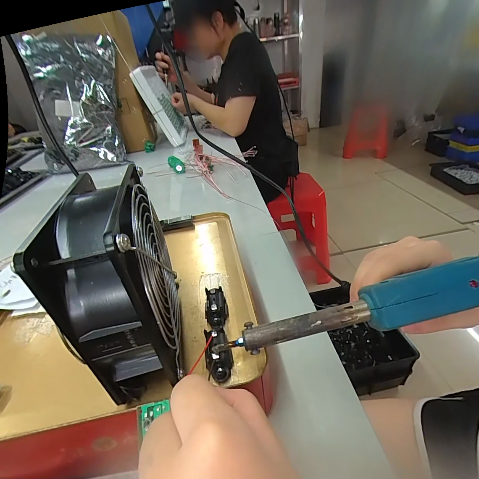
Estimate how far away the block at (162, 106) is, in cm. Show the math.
Opposite edges: (138, 67), (183, 144)
Physical span ≈ 32.9 cm
Span in the image = sqrt((183 - 138)^2 + (144 - 67)^2) = 89 px
Focal length ≈ 260 px
Distance = focal length * physical span / span in the image = 260 * 32.9 / 89 = 96.1 cm
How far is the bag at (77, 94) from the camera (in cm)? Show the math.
Opposite edges: (63, 35), (79, 171)
Physical span ≈ 41.0 cm
Span in the image = sqrt((79 - 63)^2 + (171 - 35)^2) = 137 px
Distance = focal length * physical span / span in the image = 260 * 41.0 / 137 = 77.8 cm
